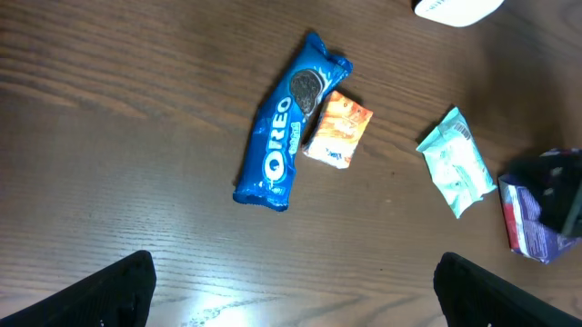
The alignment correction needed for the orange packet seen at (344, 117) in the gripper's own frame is 5.4 centimetres right and 2.2 centimetres down.
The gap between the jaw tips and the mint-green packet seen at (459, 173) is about 36.2 centimetres.
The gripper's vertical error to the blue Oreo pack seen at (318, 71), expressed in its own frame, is 2.4 centimetres up.
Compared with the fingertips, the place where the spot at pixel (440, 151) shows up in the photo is higher.
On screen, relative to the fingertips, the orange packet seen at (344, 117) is higher.
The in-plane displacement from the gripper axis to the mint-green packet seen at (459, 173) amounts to 21.7 centimetres right and 10.7 centimetres down.
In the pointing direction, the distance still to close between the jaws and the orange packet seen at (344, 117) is 23.4 centimetres.
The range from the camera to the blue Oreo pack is 30.5 centimetres.
